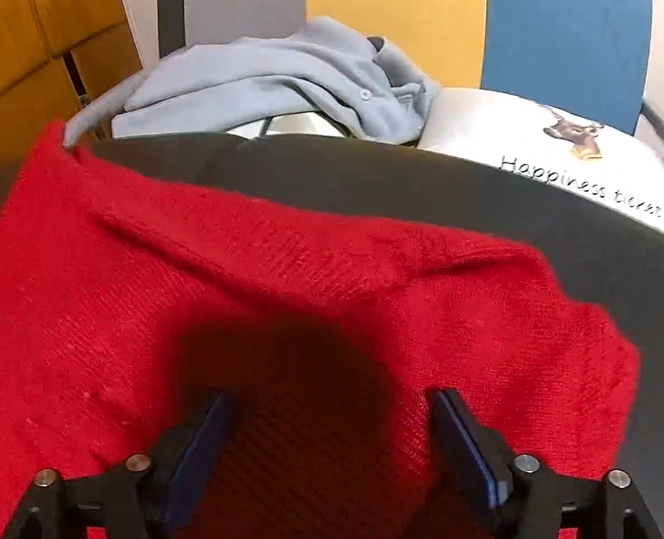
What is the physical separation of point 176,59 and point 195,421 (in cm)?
71.7

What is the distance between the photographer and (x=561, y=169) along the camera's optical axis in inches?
14.45

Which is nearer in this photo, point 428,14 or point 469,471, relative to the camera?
point 469,471

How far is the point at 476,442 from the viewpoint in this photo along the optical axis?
0.242 ft

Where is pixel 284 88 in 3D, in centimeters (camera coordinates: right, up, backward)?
(-7.8, 30.4, -51.6)

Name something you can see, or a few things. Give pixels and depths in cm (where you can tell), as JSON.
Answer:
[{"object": "white printed cloth", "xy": [528, 142], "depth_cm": 40.8}, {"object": "red sweater", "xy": [107, 300]}, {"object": "crumpled light blue garment", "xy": [247, 86], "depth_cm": 51.1}]

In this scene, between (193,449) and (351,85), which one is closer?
(193,449)

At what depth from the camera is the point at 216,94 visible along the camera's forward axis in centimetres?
51.2

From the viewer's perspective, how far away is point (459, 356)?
0.386ft

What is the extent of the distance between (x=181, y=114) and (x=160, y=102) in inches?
2.44

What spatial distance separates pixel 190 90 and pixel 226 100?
8.2cm

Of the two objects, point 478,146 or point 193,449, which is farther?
point 478,146

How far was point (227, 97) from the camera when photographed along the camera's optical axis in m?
0.513

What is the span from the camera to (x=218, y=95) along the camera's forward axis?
513 millimetres

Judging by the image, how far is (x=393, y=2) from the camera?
1.706 ft

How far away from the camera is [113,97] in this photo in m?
0.543

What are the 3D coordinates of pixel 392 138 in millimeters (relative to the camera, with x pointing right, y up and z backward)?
(103, 224, -552)

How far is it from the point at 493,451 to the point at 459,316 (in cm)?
6.5
